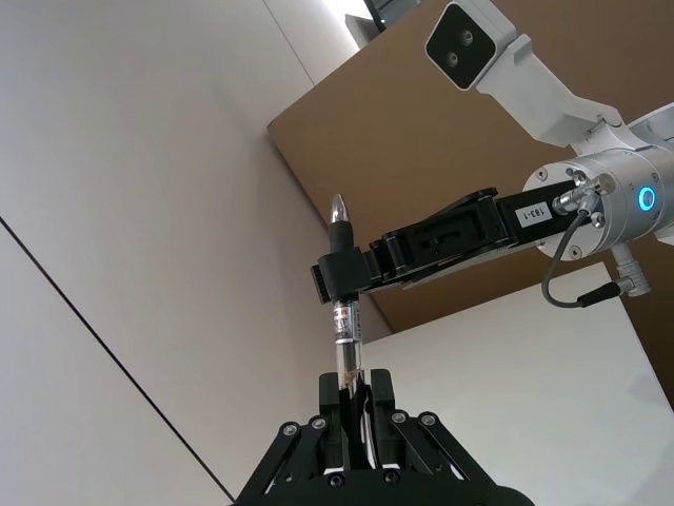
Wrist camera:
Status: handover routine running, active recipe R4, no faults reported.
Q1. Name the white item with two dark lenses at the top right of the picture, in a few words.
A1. A camera

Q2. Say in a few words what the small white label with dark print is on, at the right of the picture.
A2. The other arm's black gripper

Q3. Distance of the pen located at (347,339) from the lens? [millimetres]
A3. 176 mm.

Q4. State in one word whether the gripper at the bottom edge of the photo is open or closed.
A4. Closed

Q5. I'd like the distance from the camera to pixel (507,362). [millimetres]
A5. 629 mm.

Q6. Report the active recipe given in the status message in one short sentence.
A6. The active recipe is R4.

